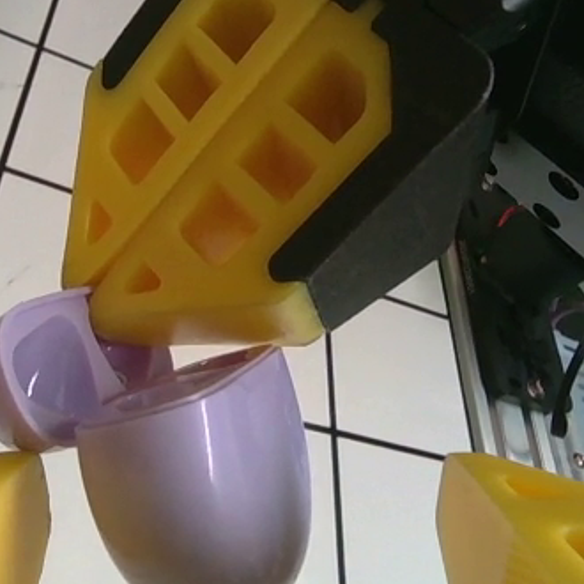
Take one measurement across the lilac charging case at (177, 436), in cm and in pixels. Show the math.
Physical size ≈ 5.1 cm
Endpoints: (48, 295), (298, 570)
Size in the image = √((298 - 48)² + (570 - 295)²) = 372 px
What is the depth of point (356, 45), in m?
0.094
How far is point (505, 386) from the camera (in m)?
0.444
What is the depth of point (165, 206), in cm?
10.6
